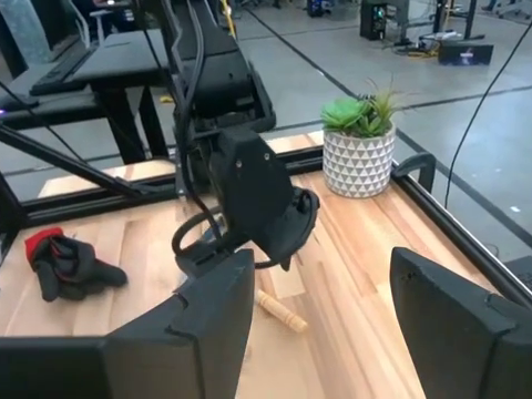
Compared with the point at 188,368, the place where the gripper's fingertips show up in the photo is higher.
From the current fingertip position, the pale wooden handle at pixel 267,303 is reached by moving 42 mm to the left, 241 mm down and 308 mm forward.
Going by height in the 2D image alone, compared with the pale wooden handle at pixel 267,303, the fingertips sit higher.
